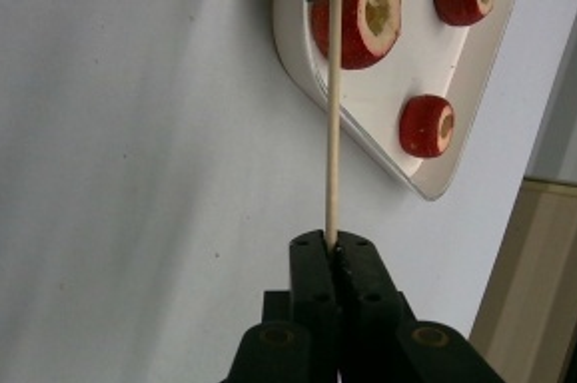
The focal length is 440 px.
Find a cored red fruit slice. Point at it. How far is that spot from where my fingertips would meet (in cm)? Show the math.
Where the fingertips would meet: pixel (325, 264), depth ≈ 11.2 cm
Cored red fruit slice: pixel (428, 118), depth ≈ 19.5 cm
Forward = object depth - fingertip depth = 19.5 - 11.2 = 8.3 cm
Right of the fingertips ≈ 5.3 cm
Down from the fingertips ≈ -6.1 cm
Distance = √(forward² + right² + down²) = √(8.3² + 5.3² + (-6.1)²) = 11.6 cm
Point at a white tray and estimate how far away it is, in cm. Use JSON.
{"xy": [436, 64], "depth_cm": 21.8}
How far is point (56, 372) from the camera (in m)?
0.107
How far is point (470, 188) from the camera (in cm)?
31.4
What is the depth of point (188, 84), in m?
0.115
